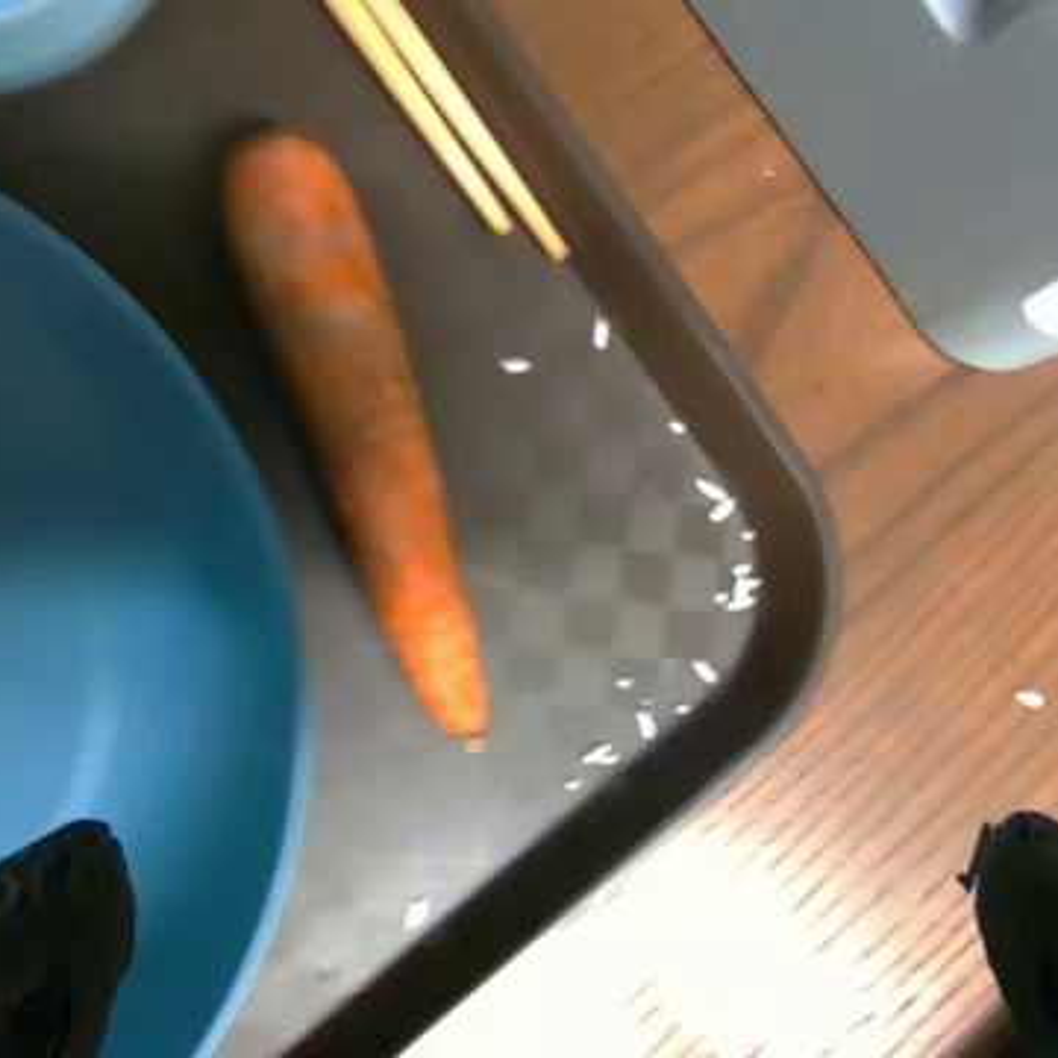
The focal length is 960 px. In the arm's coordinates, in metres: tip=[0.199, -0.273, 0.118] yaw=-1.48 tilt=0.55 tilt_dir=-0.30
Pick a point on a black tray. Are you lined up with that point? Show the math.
Black tray: pixel (603, 548)
Where the gripper would land: (426, 714)
Gap right in the picture ~ 0.042 m
Gap up in the picture ~ 0.036 m
Picture right, in the arm's axes = (cos(yaw), sin(yaw)) = (cos(-1.48), sin(-1.48)) = (0.091, -0.996)
Picture up, in the arm's axes = (-sin(yaw), cos(yaw)) = (0.996, 0.091)
Move = gap right * picture right + gap up * picture up = 0.042 * (0.091, -0.996) + 0.036 * (0.996, 0.091) = (0.040, -0.039) m
Target = tip + move = (0.199, -0.273) + (0.040, -0.039) = (0.239, -0.312) m
Length of the move = sqrt(0.040**2 + (-0.039)**2) = 0.056 m
Lined up (within 0.02 m)? 0.056 >= 0.02, so no
